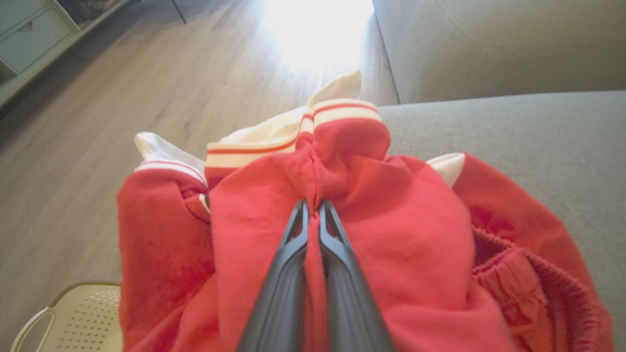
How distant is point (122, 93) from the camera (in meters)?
1.151

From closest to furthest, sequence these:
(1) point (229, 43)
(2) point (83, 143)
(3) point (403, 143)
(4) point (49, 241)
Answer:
1. (3) point (403, 143)
2. (4) point (49, 241)
3. (2) point (83, 143)
4. (1) point (229, 43)

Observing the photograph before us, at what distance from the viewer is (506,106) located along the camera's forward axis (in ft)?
0.645

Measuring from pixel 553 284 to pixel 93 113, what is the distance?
1.587 meters

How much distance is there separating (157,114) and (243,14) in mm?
824

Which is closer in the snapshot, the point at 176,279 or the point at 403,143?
the point at 176,279

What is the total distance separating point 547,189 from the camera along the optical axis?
0.146 m

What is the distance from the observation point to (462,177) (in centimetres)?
12.9

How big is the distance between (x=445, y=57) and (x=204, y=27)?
1.498 meters

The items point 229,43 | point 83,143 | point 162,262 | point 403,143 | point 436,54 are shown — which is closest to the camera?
point 162,262

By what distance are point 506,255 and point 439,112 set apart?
0.149 m

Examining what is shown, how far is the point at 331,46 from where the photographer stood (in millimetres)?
1003

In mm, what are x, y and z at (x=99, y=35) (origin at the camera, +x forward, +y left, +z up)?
(1717, 1625, 1145)

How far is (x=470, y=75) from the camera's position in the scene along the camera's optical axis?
1.196 feet

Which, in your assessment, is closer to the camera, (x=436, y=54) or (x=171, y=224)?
(x=171, y=224)

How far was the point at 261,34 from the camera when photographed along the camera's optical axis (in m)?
1.181

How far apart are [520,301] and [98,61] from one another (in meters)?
2.148

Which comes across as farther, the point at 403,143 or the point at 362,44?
the point at 362,44

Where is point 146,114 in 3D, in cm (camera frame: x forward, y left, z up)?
(100.9, 71.6, 30.9)

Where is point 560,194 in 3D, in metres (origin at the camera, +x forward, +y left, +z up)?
(0.143, -0.155, -0.005)

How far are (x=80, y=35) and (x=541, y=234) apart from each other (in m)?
2.136

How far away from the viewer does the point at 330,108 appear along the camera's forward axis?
0.120m

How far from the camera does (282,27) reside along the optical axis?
1180 mm
